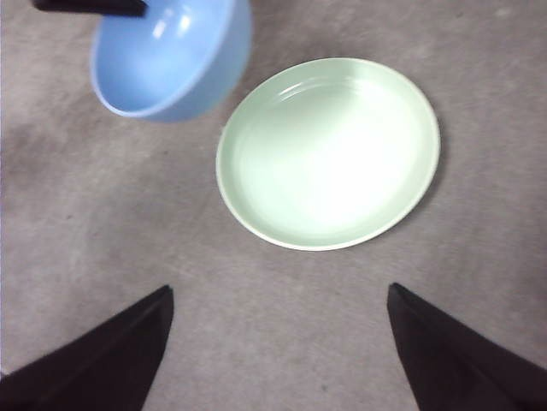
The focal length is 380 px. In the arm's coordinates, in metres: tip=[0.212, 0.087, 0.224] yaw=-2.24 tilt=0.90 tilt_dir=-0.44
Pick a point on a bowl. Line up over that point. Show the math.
Bowl: pixel (167, 56)
Going straight down, the gripper lands at: (353, 365)
Gap right in the picture ≈ -0.126 m
Gap up in the picture ≈ 0.240 m
Picture right, in the arm's axes = (cos(yaw), sin(yaw)) = (cos(-2.24), sin(-2.24)) = (-0.620, -0.784)
Picture up, in the arm's axes = (-sin(yaw), cos(yaw)) = (0.784, -0.620)
Move = gap right × picture right + gap up × picture up = -0.126 × (-0.620, -0.784) + 0.240 × (0.784, -0.620) = (0.266, -0.050) m
Target = tip + move = (0.212, 0.087) + (0.266, -0.050) = (0.478, 0.037) m
Distance to move = √(0.266² + (-0.050)²) = 0.271 m
Lined up before moving (within 0.02 m)? 0.271 ≥ 0.02, so no
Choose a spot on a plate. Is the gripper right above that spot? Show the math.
Plate: pixel (329, 154)
Going straight down, the gripper lands at: (353, 365)
Gap right in the picture ≈ -0.004 m
Gap up in the picture ≈ 0.184 m
Picture right, in the arm's axes = (cos(yaw), sin(yaw)) = (cos(-2.24), sin(-2.24)) = (-0.620, -0.784)
Picture up, in the arm's axes = (-sin(yaw), cos(yaw)) = (0.784, -0.620)
Move = gap right × picture right + gap up × picture up = -0.004 × (-0.620, -0.784) + 0.184 × (0.784, -0.620) = (0.147, -0.111) m
Target = tip + move = (0.212, 0.087) + (0.147, -0.111) = (0.359, -0.024) m
Distance to move = √(0.147² + (-0.111)²) = 0.184 m
Lined up (within 0.02 m)? 0.184 ≥ 0.02, so no
